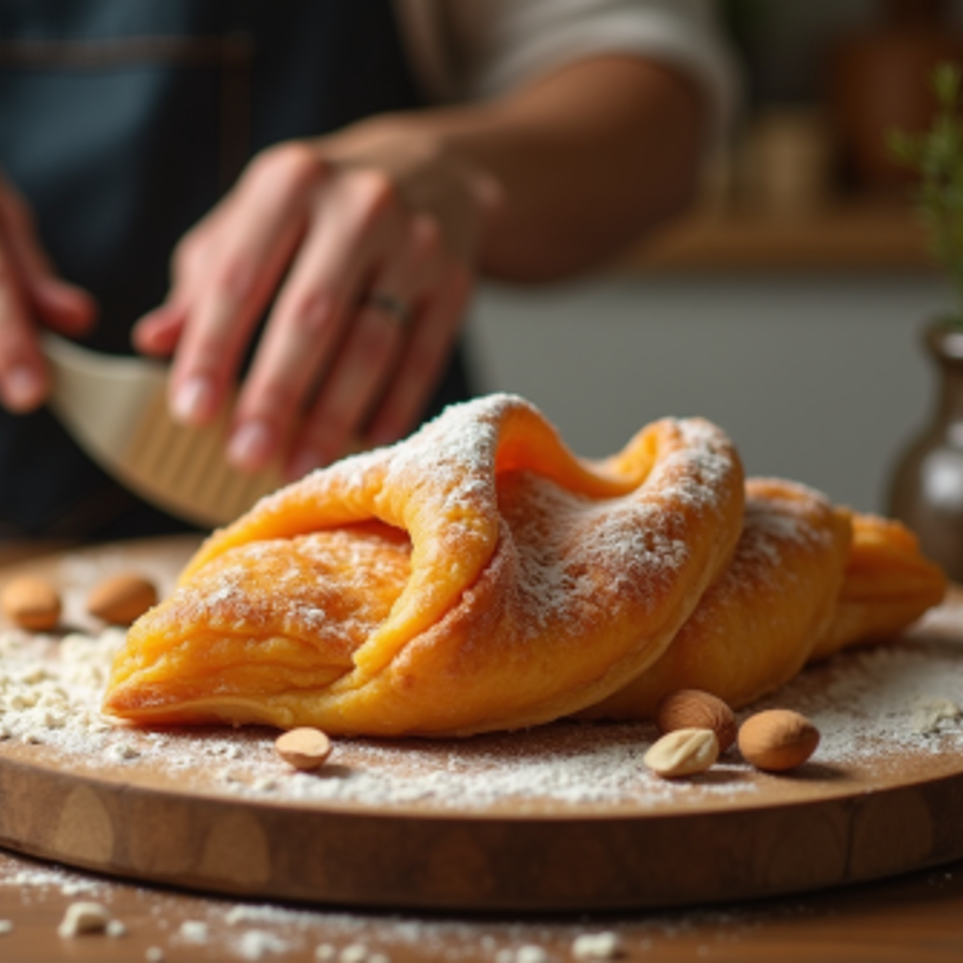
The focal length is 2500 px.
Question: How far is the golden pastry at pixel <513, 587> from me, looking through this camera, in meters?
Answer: That's 0.536 m.

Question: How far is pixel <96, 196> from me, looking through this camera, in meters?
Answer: That's 0.842 m.

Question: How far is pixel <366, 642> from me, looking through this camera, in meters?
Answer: That's 0.540 m.

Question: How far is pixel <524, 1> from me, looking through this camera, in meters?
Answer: That's 0.892 m.

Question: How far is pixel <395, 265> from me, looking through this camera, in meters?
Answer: That's 0.728 m.

